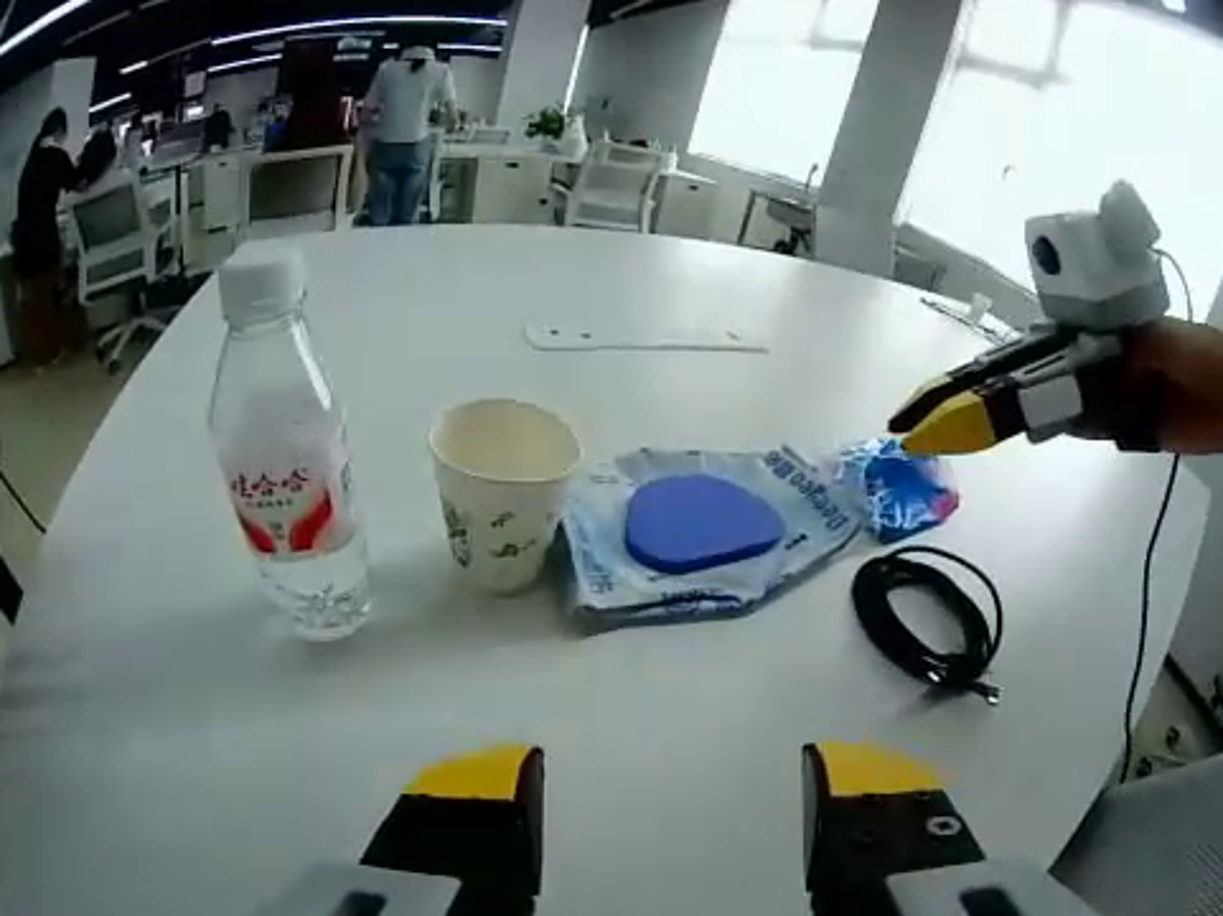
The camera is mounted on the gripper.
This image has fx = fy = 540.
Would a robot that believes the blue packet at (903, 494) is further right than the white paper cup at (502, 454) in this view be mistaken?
no

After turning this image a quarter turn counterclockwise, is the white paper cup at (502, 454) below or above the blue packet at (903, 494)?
below

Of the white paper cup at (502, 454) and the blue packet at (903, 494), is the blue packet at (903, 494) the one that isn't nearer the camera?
yes

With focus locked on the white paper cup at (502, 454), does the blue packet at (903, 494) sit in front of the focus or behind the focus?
behind the focus

